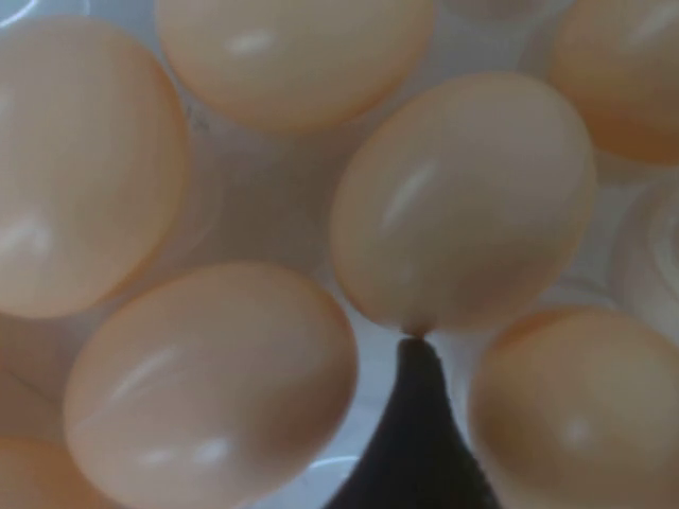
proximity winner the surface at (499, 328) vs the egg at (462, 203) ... the egg at (462, 203)
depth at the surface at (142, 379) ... 0.111m
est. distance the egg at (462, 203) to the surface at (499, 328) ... 0.040m
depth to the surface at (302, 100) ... 0.117m
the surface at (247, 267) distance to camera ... 0.119m
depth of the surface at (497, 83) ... 0.115m
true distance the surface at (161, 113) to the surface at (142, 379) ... 0.048m
